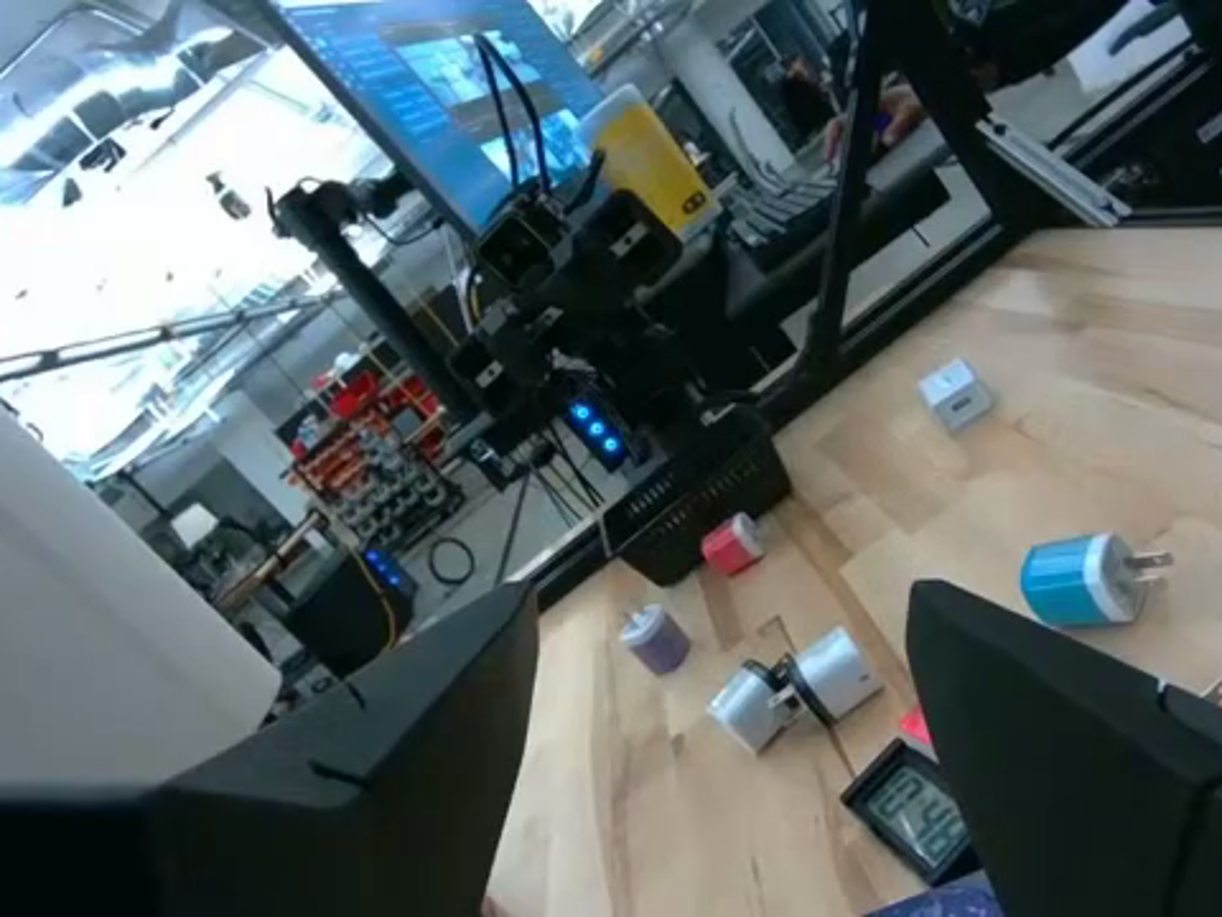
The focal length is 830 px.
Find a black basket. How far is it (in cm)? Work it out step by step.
Pixel: (726, 480)
Edges: (623, 559), (771, 442)
Apparent size = √((771 − 623)² + (559 − 442)²) = 189 px
True size ≈ 14.1 cm
Depth = focal length × true size / apparent size = 830 × 14.1 / 189 = 61.9 cm
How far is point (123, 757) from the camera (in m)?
0.315
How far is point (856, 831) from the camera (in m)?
0.320
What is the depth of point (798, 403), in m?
0.751
